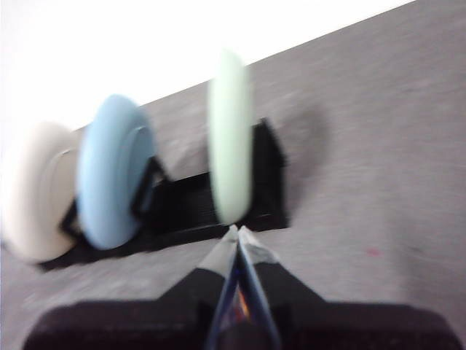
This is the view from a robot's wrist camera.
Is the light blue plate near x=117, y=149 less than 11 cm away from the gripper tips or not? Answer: No
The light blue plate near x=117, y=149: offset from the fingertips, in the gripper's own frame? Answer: 12.9 cm left, 3.1 cm down, 22.2 cm forward
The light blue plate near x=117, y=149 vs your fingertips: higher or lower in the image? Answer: Higher
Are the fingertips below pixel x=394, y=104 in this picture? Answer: Yes
